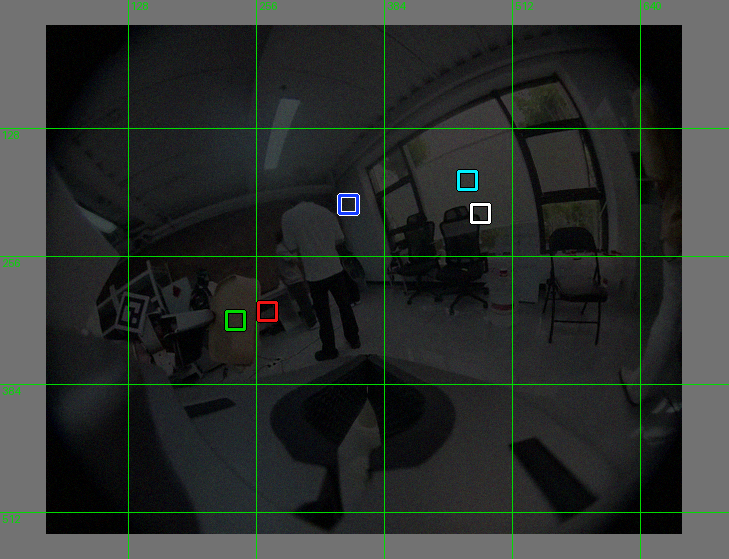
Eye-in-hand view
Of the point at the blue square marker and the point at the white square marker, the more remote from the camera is the point at the blue square marker.
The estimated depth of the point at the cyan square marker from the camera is 1.56 meters.
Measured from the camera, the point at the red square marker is 2.40 meters away.
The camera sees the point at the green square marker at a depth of 0.20 meters.
